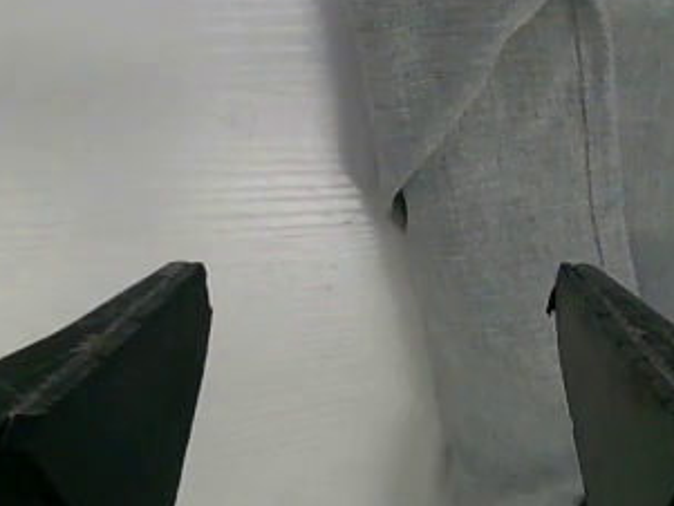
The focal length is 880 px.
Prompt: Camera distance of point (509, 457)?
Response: 13.5 inches

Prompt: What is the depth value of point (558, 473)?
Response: 13.6 inches

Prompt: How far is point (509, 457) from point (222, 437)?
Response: 4.3 inches

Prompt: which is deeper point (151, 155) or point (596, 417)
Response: point (151, 155)

